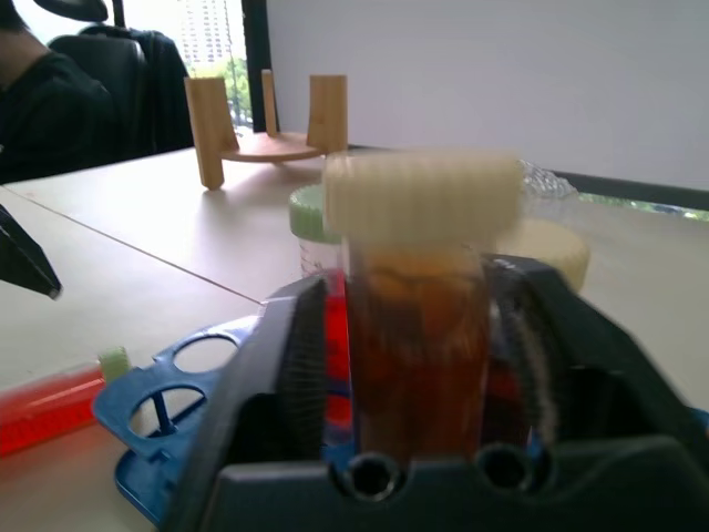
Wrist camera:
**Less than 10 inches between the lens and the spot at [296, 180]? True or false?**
false

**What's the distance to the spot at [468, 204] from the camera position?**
Estimated at 3.0 inches.

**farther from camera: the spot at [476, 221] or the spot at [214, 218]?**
Probably the spot at [214, 218].

